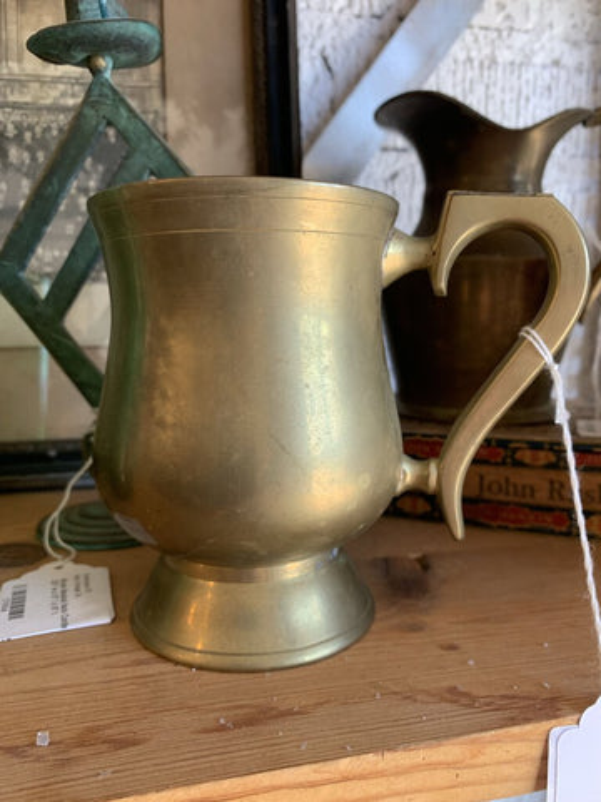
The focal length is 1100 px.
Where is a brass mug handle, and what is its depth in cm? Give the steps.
Position in the image: (523, 353)
Opposite edges: (453, 533), (520, 196)
Span in pixels = √((520 - 453)² + (533 - 196)²) = 344 px
Actual span ≈ 9.5 cm
Depth = focal length · actual span / span in pixels = 1100 · 9.5 / 344 = 30.4 cm
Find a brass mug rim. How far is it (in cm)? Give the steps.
Position in the image: (239, 186)
Opposite edges: (92, 196), (396, 203)
Span in pixels = √((396 - 92)² + (203 - 196)²) = 304 px
Actual span ≈ 7.7 cm
Depth = focal length · actual span / span in pixels = 1100 · 7.7 / 304 = 27.9 cm
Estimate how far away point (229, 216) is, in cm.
27.9
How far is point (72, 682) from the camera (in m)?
0.294
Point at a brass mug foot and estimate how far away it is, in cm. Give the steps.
Position in the image: (252, 612)
Opposite edges: (132, 617), (373, 607)
Span in pixels = √((373 - 132)² + (617 - 607)²) = 241 px
Actual span ≈ 6.7 cm
Depth = focal length · actual span / span in pixels = 1100 · 6.7 / 241 = 30.6 cm
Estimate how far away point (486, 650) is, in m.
0.310
